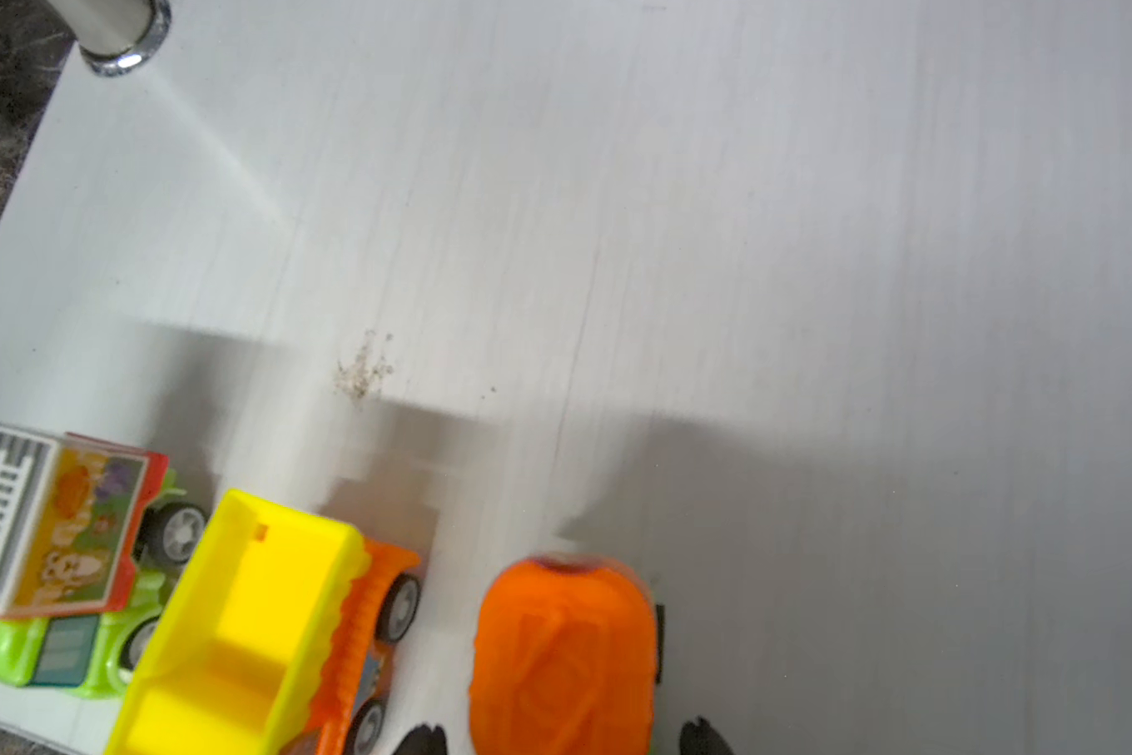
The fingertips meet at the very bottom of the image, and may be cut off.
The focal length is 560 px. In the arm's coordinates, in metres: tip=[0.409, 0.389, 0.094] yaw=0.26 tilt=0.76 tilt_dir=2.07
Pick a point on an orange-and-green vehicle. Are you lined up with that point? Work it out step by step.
Orange-and-green vehicle: pixel (563, 675)
Where the gripper would land if it went straight down: (555, 747)
Error right in the image: about 0.007 m
Error up in the image: about 0.014 m
Image right, in the arm's axes = (cos(yaw), sin(yaw)) = (cos(0.26), sin(0.26)) = (0.966, 0.257)
Image up, in the arm's axes = (-sin(yaw), cos(yaw)) = (-0.257, 0.966)
Move = error right * image right + error up * image up = 0.007 * (0.966, 0.257) + 0.014 * (-0.257, 0.966) = (0.003, 0.015) m
Goal = tip + move = (0.409, 0.389) + (0.003, 0.015) = (0.412, 0.404) m
Length of the move = sqrt(0.003^2 + 0.015^2) = 0.015 m
Lined up (within 0.02 m)? 0.015 < 0.02, so yes
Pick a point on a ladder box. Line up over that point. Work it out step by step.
Ladder box: pixel (22, 536)
Where the gripper would land if it went straight down: (555, 747)
Error right in the image: about -0.086 m
Error up in the image: about 0.031 m
Image right, in the arm's axes = (cos(yaw), sin(yaw)) = (cos(0.26), sin(0.26)) = (0.966, 0.257)
Image up, in the arm's axes = (-sin(yaw), cos(yaw)) = (-0.257, 0.966)
Move = error right * image right + error up * image up = -0.086 * (0.966, 0.257) + 0.031 * (-0.257, 0.966) = (-0.091, 0.008) m
Goal = tip + move = (0.409, 0.389) + (-0.091, 0.008) = (0.318, 0.397) m
Length of the move = sqrt((-0.091)^2 + 0.008^2) = 0.091 m
Already lined up (within 0.02 m)? 0.091 >= 0.02, so no
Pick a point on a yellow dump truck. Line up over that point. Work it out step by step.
Yellow dump truck: pixel (246, 649)
Where the gripper would land if it went straight down: (555, 747)
Error right in the image: about -0.047 m
Error up in the image: about 0.015 m
Image right, in the arm's axes = (cos(yaw), sin(yaw)) = (cos(0.26), sin(0.26)) = (0.966, 0.257)
Image up, in the arm's axes = (-sin(yaw), cos(yaw)) = (-0.257, 0.966)
Move = error right * image right + error up * image up = -0.047 * (0.966, 0.257) + 0.015 * (-0.257, 0.966) = (-0.049, 0.002) m
Goal = tip + move = (0.409, 0.389) + (-0.049, 0.002) = (0.360, 0.391) m
Length of the move = sqrt((-0.049)^2 + 0.002^2) = 0.049 m
Already lined up (within 0.02 m)? 0.049 >= 0.02, so no
